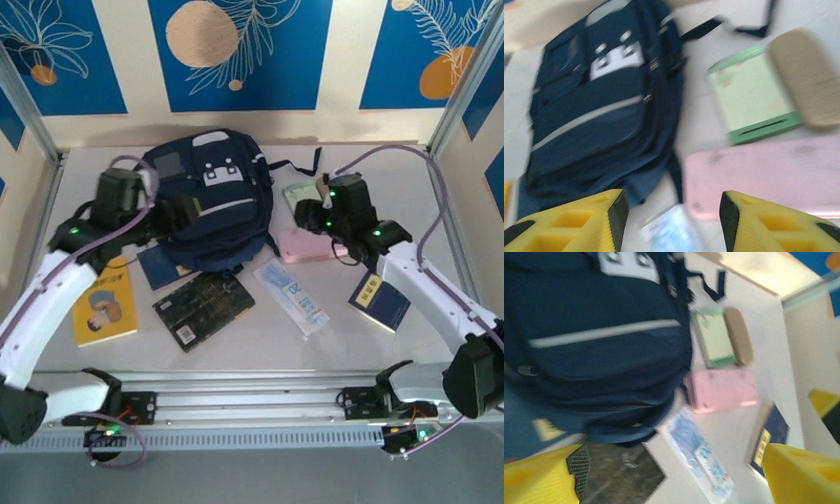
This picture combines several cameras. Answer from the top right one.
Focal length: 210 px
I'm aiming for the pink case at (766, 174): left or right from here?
Right.
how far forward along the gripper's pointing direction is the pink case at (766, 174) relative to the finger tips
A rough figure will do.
Around 0.13 m.
